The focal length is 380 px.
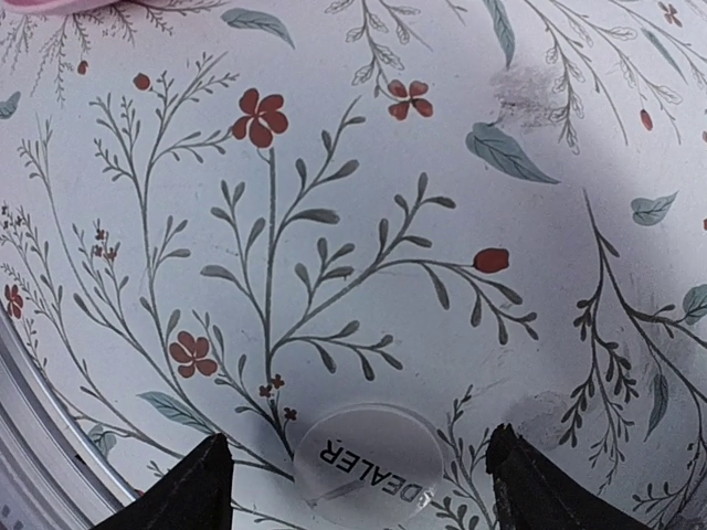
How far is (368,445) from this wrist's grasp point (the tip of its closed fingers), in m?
0.012

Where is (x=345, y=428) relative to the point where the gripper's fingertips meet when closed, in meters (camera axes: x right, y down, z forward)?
(-0.004, -0.003, 0.011)

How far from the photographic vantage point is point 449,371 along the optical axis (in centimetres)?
10.6

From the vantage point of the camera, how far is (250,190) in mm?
108

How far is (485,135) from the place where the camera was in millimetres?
105

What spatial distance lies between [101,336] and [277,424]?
70 millimetres

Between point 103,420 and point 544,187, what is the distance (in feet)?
0.569

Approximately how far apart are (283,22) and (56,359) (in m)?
0.149

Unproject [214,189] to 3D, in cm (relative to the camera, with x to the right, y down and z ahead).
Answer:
(-4.3, -2.2, 10.8)

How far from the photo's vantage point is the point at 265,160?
0.353 ft

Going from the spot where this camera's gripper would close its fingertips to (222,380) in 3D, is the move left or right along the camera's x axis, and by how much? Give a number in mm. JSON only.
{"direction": "left", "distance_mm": 43}

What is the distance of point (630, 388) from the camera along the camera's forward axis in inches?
4.10

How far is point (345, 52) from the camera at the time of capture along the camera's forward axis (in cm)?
10.7

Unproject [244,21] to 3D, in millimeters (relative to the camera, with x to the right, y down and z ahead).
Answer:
(-38, -83, 108)

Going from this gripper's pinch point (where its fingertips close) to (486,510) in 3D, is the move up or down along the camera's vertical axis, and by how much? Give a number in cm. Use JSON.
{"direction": "down", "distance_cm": 3.4}

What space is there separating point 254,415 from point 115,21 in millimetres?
160

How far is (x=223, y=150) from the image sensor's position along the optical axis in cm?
10.8

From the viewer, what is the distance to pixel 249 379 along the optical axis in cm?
10.8

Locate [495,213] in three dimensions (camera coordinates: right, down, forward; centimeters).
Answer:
(4.1, -1.4, 10.6)

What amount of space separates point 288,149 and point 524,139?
72 millimetres

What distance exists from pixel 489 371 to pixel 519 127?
7.6 centimetres

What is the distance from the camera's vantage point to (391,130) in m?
0.106
